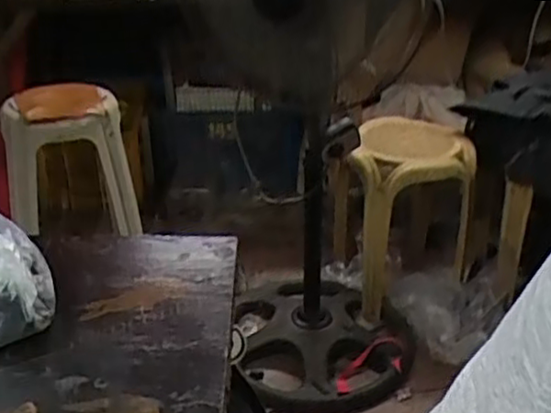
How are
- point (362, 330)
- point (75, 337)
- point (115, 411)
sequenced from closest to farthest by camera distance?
1. point (115, 411)
2. point (75, 337)
3. point (362, 330)

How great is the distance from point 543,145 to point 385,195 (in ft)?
1.141

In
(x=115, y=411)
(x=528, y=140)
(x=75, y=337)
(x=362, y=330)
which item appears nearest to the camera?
(x=115, y=411)

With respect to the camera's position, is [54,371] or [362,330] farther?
[362,330]

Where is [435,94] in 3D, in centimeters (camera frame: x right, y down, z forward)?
(41.6, -29.0, 183.4)

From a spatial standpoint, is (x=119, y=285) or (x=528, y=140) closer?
(x=119, y=285)

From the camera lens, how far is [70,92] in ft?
5.817

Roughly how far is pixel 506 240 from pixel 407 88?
1.509ft

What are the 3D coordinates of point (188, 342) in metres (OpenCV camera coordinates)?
(-0.076, 0.119, 0.605)

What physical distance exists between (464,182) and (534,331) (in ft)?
4.417

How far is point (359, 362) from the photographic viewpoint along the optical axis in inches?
61.59

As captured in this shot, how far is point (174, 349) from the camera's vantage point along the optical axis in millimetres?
599

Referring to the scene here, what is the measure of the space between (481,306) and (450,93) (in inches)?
22.88

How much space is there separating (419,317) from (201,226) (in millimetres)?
739

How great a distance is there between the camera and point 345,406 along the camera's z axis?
147.7cm

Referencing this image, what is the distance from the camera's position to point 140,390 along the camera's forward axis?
0.554m

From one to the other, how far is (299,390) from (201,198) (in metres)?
0.726

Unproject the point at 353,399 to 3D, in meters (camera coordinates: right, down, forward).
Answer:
(0.165, 0.412, 1.493)

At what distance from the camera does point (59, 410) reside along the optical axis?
0.532 m

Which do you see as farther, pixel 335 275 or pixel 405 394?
pixel 335 275

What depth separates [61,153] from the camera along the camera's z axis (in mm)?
2012

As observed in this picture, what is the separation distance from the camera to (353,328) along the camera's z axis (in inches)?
64.53

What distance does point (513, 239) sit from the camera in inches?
64.07
